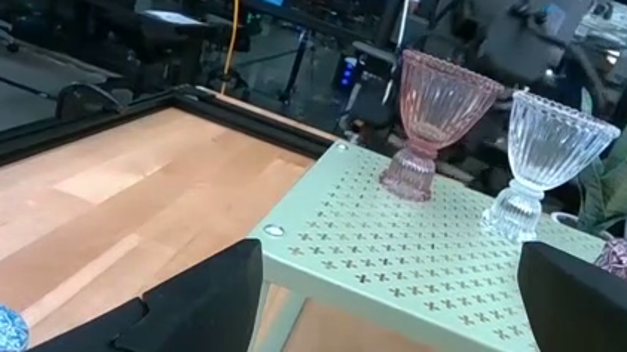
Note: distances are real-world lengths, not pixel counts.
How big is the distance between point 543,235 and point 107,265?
1.095 feet

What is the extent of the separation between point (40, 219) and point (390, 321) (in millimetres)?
332

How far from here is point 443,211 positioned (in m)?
0.322

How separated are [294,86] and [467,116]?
2.832m

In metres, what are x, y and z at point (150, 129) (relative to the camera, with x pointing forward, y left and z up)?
(0.665, 0.219, 0.062)

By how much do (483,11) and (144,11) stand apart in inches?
75.43

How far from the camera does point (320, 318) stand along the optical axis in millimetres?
403

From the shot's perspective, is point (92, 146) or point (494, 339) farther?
point (92, 146)

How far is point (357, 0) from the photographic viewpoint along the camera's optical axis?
2.894 meters

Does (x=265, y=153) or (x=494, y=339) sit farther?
(x=265, y=153)

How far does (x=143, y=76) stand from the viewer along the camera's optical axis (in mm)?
3229

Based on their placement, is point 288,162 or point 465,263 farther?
point 288,162

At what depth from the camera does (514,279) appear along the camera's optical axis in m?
0.255

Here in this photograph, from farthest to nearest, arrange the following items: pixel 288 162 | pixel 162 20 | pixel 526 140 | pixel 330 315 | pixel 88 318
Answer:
pixel 162 20, pixel 288 162, pixel 330 315, pixel 88 318, pixel 526 140

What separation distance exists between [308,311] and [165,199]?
19.9 cm

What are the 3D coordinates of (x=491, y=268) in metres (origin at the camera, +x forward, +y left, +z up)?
(0.261, -0.099, -0.051)

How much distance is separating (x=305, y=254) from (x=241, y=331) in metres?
0.121

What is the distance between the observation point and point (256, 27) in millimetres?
3025

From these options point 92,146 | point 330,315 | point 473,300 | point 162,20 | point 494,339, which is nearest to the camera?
point 494,339

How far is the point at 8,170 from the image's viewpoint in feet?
1.519

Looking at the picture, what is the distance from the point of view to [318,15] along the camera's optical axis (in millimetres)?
2956

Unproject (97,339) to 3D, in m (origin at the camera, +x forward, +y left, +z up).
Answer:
(0.063, 0.028, -0.021)

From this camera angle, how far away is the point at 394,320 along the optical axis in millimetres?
198
